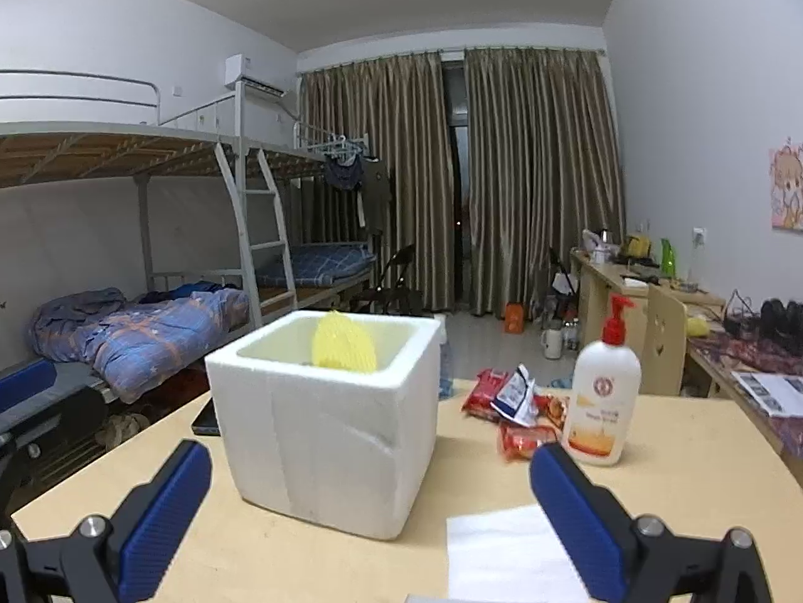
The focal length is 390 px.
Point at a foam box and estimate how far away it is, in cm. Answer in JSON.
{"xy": [332, 421], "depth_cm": 28.1}
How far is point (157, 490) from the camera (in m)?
0.079
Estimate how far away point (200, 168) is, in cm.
240.6
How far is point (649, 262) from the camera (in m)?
2.132
